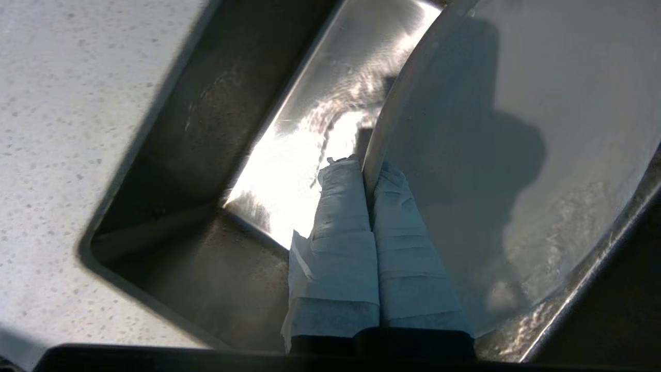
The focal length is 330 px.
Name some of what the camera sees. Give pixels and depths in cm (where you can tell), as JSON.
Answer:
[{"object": "plate", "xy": [516, 155]}, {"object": "wet basin", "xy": [320, 119], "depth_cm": 42.2}]

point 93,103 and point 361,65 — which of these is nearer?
point 93,103

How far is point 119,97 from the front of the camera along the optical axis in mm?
229

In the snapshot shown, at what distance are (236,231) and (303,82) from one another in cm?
20.7

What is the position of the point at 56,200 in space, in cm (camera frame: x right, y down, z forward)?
(-20.0, 1.0, 23.8)

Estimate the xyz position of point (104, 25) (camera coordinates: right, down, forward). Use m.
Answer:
(-0.157, -0.111, 0.225)

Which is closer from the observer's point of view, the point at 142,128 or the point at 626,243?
the point at 142,128

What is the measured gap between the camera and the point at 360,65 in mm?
417

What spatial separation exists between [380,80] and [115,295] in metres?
0.353

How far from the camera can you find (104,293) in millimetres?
241

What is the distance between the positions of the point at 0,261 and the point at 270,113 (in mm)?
283

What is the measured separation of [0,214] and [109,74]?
13.3 centimetres

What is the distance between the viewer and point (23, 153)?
23.6cm

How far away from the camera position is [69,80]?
0.229 m

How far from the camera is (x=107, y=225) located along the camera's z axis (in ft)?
0.847

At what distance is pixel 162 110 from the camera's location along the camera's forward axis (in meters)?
0.239

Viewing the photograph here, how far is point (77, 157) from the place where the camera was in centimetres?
23.4

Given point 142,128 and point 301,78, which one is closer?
point 142,128
